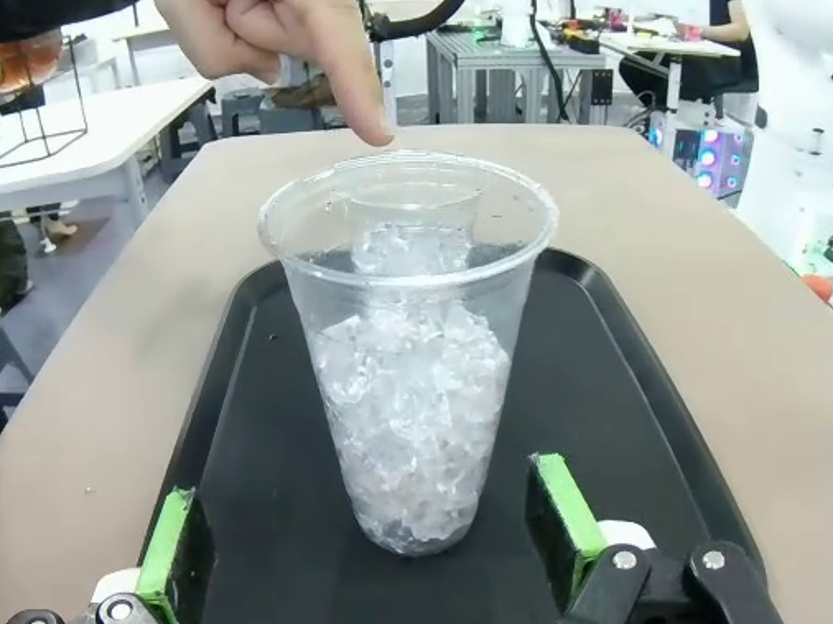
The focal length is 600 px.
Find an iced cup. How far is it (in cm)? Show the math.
Location: (407, 251)
Opposite edges: (385, 154), (488, 459)
Size in pixels = √((488 - 385)² + (459 - 154)²) = 322 px
Physical size ≈ 12.0 cm
Distance = focal length · physical size / size in pixels = 600 · 12.0 / 322 = 22.4 cm
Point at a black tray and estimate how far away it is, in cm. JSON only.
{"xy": [311, 605], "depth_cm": 22.5}
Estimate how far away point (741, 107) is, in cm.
328.9
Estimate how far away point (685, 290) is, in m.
0.41
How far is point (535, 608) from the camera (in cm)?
21.4
